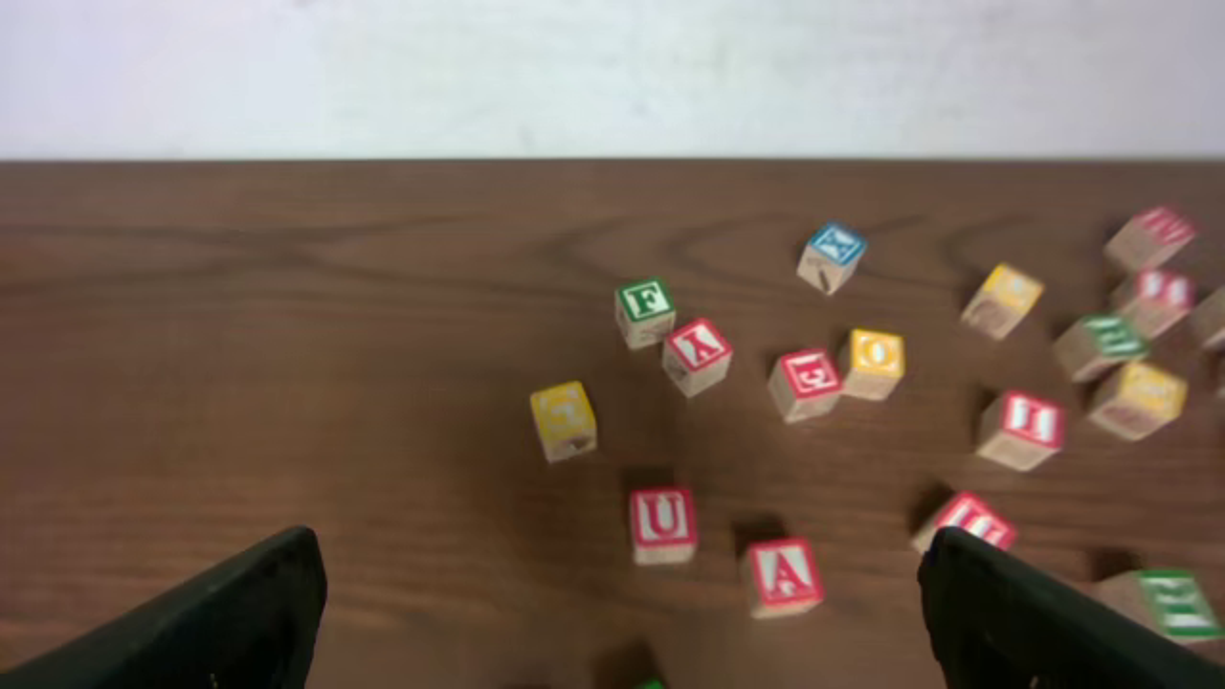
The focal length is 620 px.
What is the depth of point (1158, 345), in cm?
41.2
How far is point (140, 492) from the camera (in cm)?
34.8
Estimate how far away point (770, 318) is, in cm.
42.1
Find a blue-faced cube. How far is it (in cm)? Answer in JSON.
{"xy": [835, 247], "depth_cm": 41.6}
